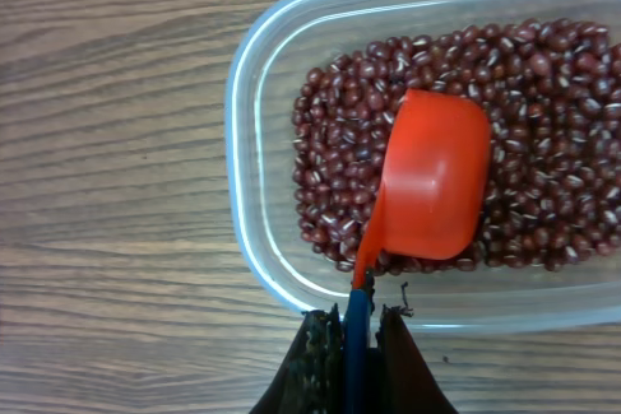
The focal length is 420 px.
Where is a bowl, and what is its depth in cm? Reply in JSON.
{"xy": [607, 280], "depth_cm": 19.4}
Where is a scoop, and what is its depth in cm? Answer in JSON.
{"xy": [423, 221], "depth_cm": 13.3}
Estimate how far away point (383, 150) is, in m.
0.16
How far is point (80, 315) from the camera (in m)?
0.23
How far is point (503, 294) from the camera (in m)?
0.20
